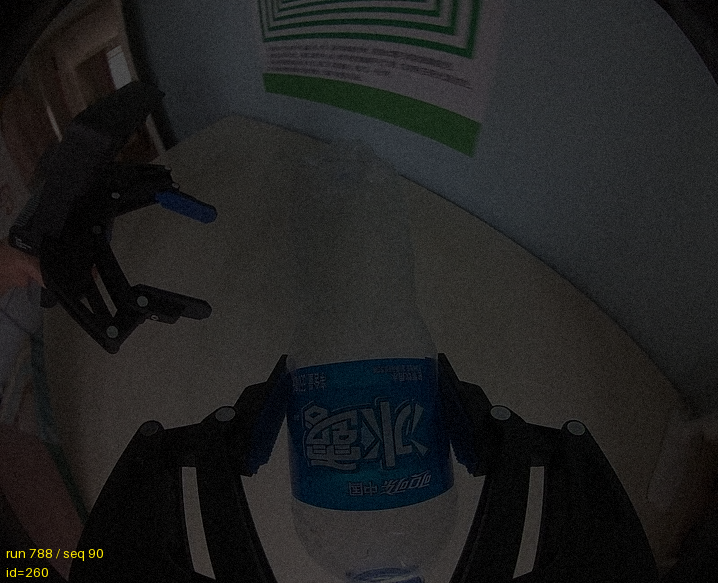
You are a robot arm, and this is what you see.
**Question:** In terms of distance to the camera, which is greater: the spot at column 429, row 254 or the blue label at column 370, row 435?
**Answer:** The spot at column 429, row 254.

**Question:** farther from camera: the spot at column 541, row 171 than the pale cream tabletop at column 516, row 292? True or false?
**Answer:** False.

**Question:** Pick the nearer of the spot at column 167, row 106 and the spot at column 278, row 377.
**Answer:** The spot at column 278, row 377.

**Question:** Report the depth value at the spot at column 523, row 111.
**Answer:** 8 in.

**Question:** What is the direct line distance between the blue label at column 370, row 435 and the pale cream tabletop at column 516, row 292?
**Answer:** 12 in.

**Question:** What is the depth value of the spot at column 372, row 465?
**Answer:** 3 in.

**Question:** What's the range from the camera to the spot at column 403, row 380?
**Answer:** 3 in.

